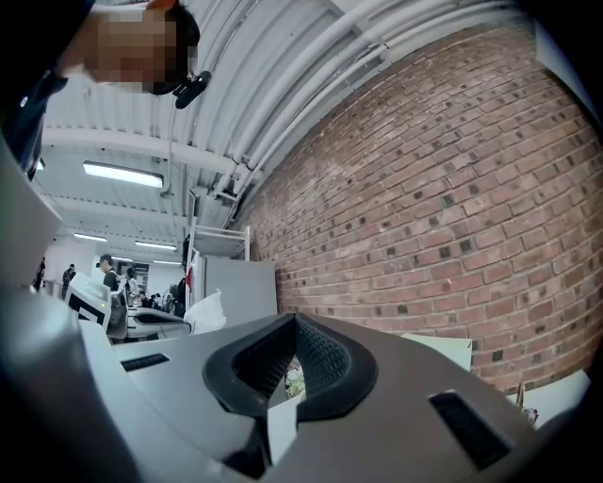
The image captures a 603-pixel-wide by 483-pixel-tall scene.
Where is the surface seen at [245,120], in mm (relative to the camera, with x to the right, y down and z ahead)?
(-569, -1247, 1146)

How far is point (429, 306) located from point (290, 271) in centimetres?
83.2

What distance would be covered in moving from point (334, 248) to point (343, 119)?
0.895 meters

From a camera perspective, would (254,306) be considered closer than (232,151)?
Yes

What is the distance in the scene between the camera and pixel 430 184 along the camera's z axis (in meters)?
0.428

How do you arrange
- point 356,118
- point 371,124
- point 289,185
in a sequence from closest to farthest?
point 371,124, point 356,118, point 289,185

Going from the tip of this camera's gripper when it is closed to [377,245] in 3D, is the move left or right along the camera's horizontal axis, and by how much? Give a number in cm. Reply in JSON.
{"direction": "right", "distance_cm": 34.0}

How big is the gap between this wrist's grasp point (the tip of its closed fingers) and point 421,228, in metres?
0.588

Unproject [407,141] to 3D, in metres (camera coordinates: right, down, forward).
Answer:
(0.491, -0.464, 0.490)

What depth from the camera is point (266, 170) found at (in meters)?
1.501

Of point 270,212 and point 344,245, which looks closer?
point 344,245

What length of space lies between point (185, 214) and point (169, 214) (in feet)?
1.163

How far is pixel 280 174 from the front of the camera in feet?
4.384

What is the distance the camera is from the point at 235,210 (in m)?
2.072

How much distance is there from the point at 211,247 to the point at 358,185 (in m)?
1.656

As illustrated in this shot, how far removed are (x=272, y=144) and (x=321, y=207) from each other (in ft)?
2.626

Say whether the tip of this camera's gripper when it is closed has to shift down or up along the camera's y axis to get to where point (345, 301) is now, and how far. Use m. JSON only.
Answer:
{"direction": "down", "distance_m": 0.240}

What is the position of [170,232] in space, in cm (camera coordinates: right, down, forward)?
(-342.2, -25.7, 296.3)

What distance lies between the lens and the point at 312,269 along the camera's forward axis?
0.865m

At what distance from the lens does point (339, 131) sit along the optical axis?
0.809 meters

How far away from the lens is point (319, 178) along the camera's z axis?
0.906 meters

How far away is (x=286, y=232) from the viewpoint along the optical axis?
3.666 feet

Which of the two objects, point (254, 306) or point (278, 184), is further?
point (278, 184)

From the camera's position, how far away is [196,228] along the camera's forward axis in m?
1.206

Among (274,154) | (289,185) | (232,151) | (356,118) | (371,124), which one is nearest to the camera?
(371,124)

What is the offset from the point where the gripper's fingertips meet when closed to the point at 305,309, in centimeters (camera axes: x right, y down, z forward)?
(3.6, 37.7, 75.5)

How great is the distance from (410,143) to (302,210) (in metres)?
0.746
